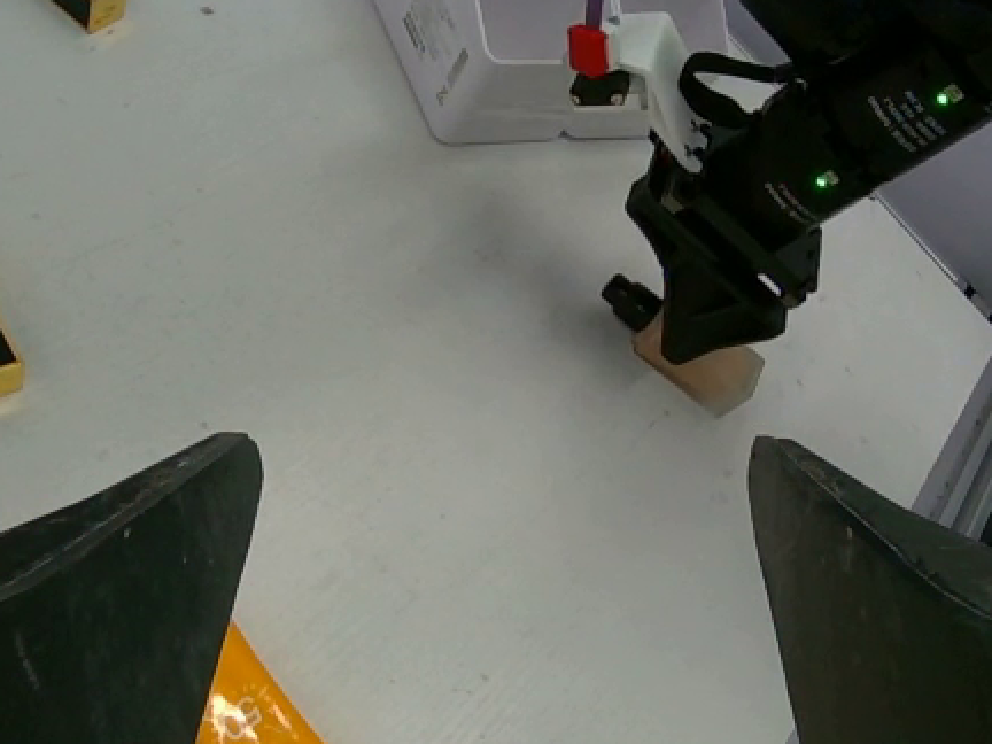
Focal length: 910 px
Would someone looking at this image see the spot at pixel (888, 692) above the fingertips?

no

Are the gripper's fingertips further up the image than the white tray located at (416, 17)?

no

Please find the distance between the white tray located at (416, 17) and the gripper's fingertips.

41.3 centimetres

